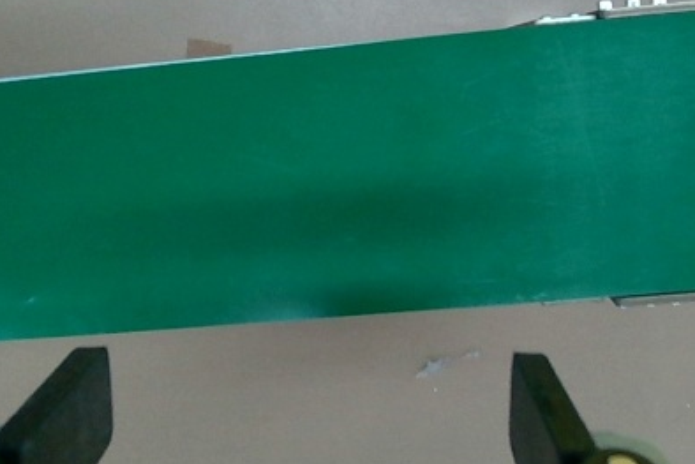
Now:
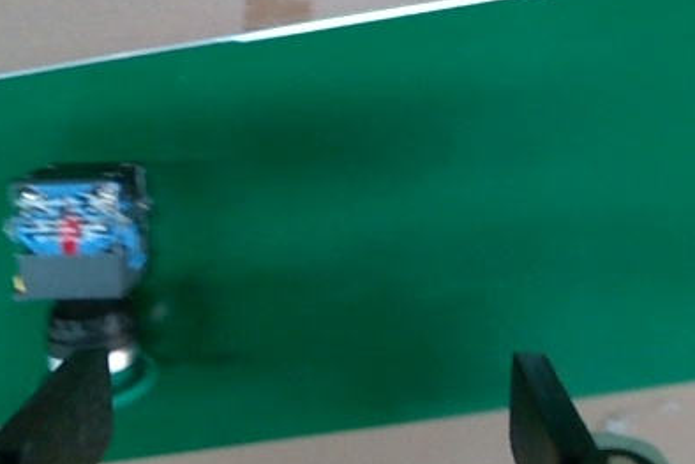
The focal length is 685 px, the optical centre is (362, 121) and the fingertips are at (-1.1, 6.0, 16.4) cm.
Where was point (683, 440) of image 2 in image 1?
[485, 381]
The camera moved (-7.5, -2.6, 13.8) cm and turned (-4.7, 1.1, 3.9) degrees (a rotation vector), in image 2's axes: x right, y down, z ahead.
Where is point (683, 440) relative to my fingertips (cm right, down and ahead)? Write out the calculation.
Match in image 1: (485, 381)
Lens distortion: small
With the camera's turn undone = (485, 381) rotated by (4.7, -1.1, -3.9) degrees = (483, 310)
Shift in x = 483 - 683 = -200 px
Pixels from centre = 483 - 362 = 121 px
Depth = (focal length × move right - pixels from centre × move ahead) / shift = (685 × (-7.5) - 121 × 13.8) / (-200) = (-5137.5 - 1669.8) / (-200) = -6807.3 / (-200) = 34.0 cm
Right of the camera ≈ 16.1 cm
Down from the camera ≈ 16.0 cm
From the fingertips = (right, down, depth) - fingertips = (16.1, 16.0, 34.0) - (-1.1, 6.0, 16.4) = (17.2, 10.0, 17.6) cm
Between the fingers? no
